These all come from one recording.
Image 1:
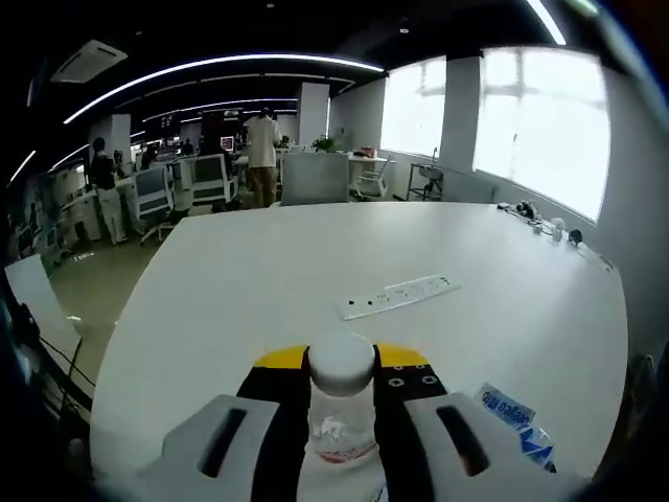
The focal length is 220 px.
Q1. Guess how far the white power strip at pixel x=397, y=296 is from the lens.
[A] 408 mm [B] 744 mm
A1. A

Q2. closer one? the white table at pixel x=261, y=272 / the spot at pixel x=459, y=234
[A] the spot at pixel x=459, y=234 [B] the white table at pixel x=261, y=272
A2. B

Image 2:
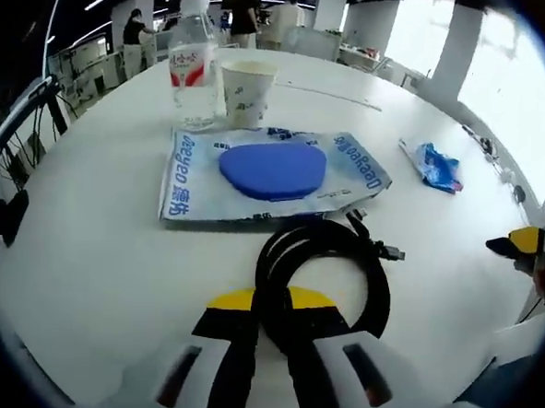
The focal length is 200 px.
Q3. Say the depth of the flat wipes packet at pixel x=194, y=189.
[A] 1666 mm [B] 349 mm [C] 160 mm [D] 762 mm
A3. C

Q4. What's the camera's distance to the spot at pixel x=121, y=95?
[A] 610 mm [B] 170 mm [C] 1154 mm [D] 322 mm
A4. D

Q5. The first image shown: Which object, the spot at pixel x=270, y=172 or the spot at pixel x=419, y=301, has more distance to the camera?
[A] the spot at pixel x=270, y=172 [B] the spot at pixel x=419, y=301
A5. A

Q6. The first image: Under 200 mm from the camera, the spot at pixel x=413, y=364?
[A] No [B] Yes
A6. B

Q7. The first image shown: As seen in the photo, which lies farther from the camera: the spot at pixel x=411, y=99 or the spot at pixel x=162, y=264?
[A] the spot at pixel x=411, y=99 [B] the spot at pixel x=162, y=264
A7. A

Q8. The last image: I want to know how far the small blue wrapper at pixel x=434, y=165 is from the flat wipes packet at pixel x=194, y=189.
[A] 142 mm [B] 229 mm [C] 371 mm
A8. C

